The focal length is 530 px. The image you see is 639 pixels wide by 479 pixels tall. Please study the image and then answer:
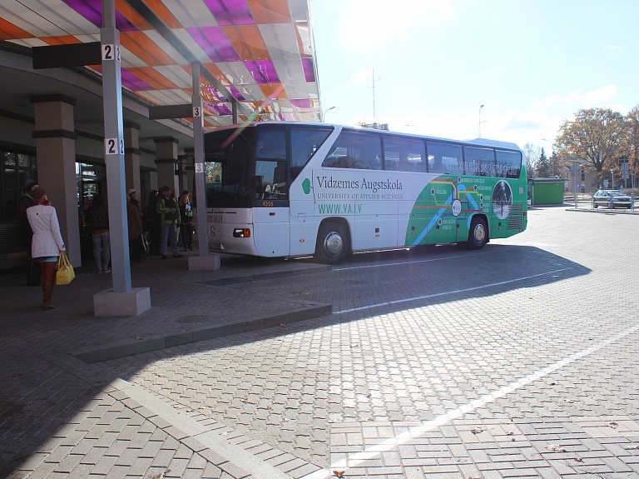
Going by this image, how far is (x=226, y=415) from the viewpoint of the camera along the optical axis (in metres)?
4.35

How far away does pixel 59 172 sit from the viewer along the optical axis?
509 inches

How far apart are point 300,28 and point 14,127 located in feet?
31.2

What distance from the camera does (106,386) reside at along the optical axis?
472cm

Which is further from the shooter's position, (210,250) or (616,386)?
(210,250)

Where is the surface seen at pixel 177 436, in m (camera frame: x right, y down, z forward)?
(-0.99, 1.37, 3.69)

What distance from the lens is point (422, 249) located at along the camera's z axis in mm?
19438

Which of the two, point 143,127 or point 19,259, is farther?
point 143,127

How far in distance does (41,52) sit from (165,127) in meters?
11.6

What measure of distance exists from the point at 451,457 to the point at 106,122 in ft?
20.9

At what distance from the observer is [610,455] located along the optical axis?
141 inches

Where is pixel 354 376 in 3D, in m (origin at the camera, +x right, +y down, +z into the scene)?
(0.35, 1.38, 5.31)

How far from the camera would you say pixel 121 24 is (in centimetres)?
1006

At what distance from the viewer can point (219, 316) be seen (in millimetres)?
7547

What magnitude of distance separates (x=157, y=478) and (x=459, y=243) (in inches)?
712

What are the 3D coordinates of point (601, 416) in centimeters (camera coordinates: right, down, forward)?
(227, 142, 425)

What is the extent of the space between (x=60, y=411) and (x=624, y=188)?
82381 mm

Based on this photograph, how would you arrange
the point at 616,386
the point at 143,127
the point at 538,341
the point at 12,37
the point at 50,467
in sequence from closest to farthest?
the point at 50,467 < the point at 616,386 < the point at 538,341 < the point at 12,37 < the point at 143,127

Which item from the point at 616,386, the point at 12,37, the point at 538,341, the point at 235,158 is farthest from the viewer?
the point at 235,158

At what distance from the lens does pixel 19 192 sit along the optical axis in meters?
16.1

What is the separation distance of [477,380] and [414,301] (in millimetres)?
3993

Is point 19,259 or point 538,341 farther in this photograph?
point 19,259

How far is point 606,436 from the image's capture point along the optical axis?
3.89 metres
